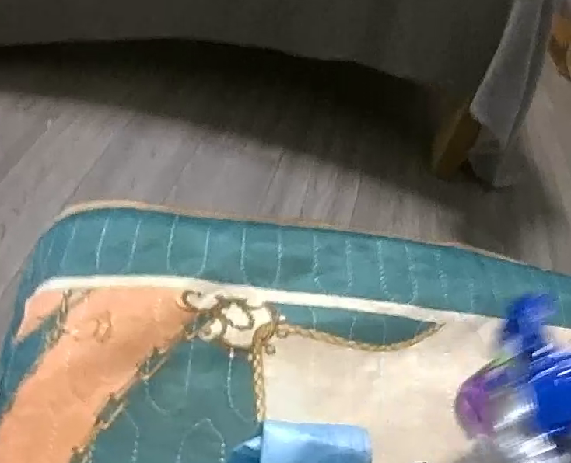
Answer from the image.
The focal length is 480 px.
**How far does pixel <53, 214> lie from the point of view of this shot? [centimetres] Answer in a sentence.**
Pixel <53, 214> sits 55.6 centimetres from the camera.

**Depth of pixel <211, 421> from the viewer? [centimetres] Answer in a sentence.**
Along the camera's viewing axis, pixel <211, 421> is 19.6 centimetres out.

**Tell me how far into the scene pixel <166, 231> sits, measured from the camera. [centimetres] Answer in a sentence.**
Pixel <166, 231> appears at a camera distance of 25.2 centimetres.

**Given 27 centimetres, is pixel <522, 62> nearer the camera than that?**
No.

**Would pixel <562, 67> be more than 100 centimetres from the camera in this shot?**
Yes.

